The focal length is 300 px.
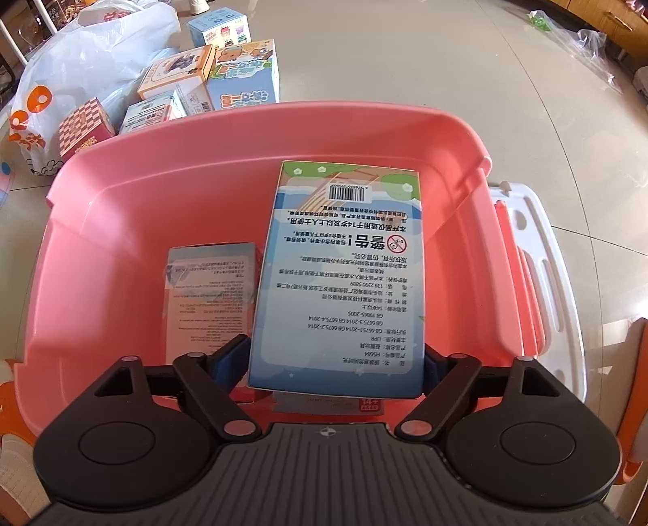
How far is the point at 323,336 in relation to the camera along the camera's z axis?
114 mm

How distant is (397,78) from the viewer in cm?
38.0

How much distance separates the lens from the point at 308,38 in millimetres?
425

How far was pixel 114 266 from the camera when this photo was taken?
0.651 ft

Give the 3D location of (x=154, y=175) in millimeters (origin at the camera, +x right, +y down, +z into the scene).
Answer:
(-117, -63, 174)

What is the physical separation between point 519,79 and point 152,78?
24.33 inches

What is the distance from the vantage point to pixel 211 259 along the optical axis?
20.2 centimetres

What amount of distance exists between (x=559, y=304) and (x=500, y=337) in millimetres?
219

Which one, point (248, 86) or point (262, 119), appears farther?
point (248, 86)

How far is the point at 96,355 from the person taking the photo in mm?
165

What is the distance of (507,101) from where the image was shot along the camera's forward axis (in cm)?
37.4

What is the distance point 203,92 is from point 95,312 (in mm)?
283

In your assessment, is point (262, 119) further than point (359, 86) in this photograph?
No

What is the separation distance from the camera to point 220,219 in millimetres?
221

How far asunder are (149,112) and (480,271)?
36.5cm

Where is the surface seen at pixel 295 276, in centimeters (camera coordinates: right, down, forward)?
(-1.3, 0.3, 12.2)

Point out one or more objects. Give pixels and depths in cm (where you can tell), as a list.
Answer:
- smaller pale box (209, 295): 19.4 cm
- pink plastic bin (122, 226): 20.3 cm
- white plastic bag (81, 80)
- tall blue printed box (340, 274): 12.2 cm

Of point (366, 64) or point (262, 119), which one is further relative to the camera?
point (366, 64)
